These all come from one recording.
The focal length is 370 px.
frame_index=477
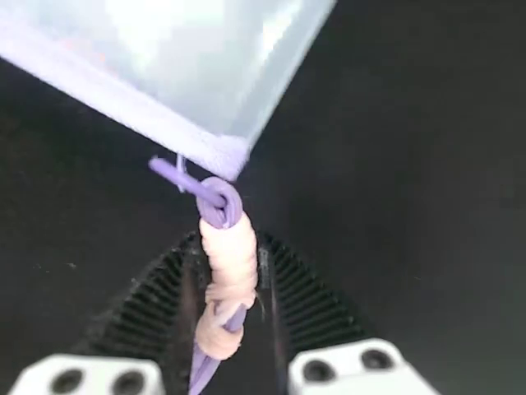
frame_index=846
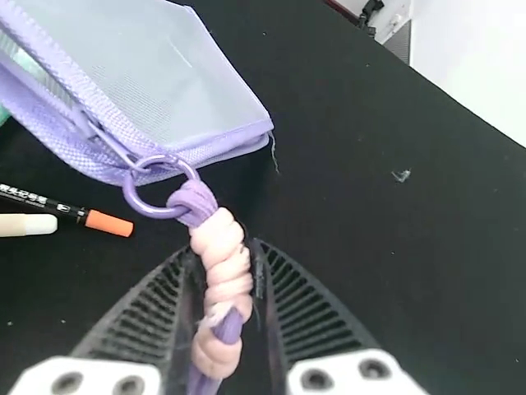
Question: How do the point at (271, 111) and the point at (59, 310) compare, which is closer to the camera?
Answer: point at (59, 310)

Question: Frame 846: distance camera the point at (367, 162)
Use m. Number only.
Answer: 0.341

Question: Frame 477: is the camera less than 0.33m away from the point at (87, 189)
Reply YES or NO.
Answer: YES

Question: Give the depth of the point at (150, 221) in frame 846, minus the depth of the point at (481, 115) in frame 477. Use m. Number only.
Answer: 0.034

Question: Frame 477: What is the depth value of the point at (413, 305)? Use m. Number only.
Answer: 0.240

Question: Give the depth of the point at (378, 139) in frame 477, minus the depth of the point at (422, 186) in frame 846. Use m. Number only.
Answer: -0.159

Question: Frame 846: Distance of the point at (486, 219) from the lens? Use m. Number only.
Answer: 0.374

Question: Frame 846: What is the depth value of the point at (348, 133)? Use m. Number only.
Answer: 0.347

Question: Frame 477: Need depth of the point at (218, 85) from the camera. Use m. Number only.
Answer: 0.170

